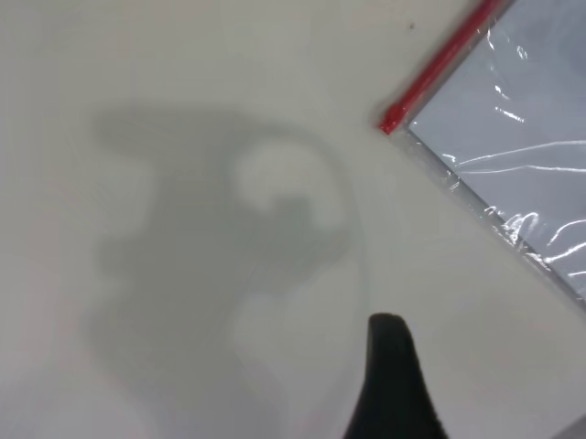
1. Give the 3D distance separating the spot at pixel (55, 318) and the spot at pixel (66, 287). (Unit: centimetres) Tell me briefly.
Between the spot at pixel (55, 318) and the spot at pixel (66, 287), the distance is 2.2 centimetres.
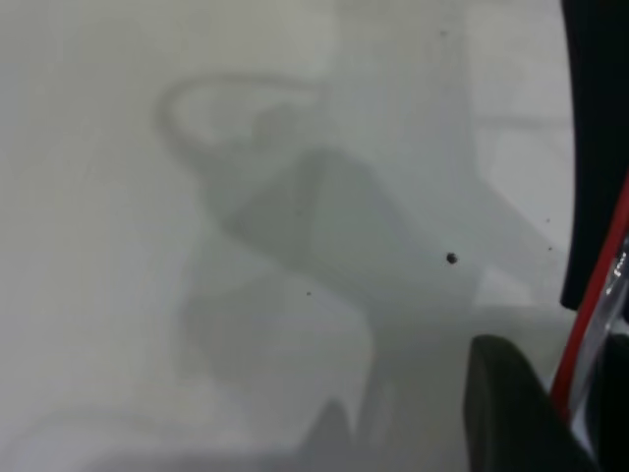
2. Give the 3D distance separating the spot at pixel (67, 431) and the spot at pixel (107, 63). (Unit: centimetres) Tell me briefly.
Between the spot at pixel (67, 431) and the spot at pixel (107, 63), the distance is 14.1 centimetres.
